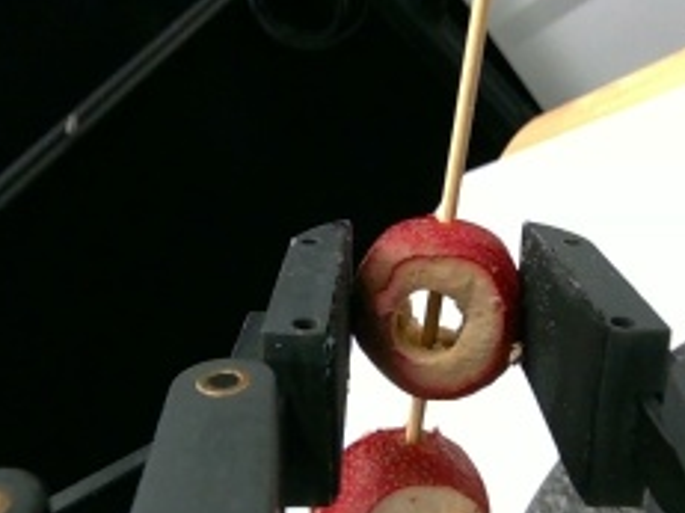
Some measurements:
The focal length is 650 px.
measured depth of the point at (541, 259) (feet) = 0.3
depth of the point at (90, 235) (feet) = 3.9
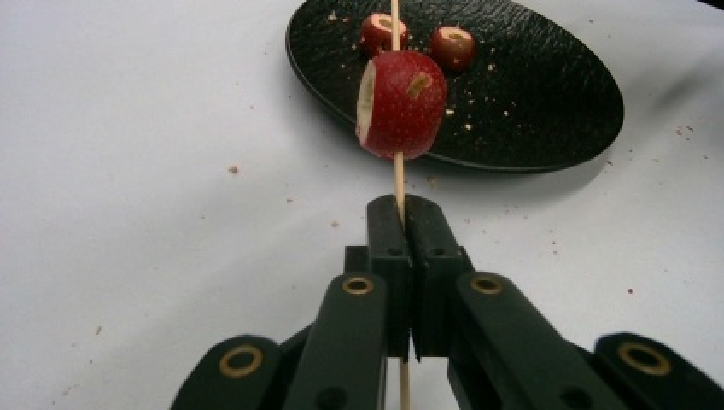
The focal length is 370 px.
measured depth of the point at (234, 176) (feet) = 0.6
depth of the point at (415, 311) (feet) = 0.3
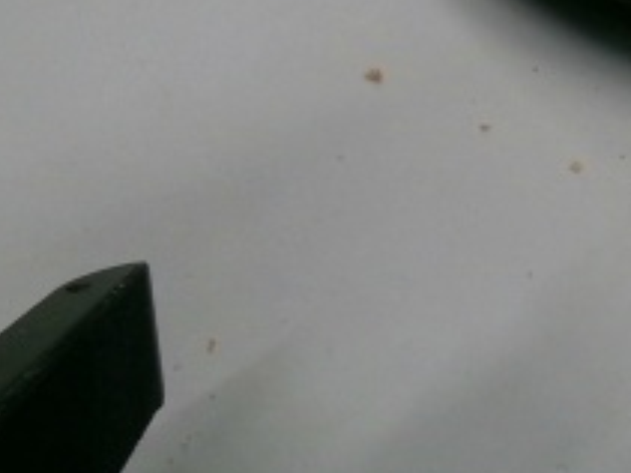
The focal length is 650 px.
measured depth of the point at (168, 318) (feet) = 0.4
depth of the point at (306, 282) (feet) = 0.4
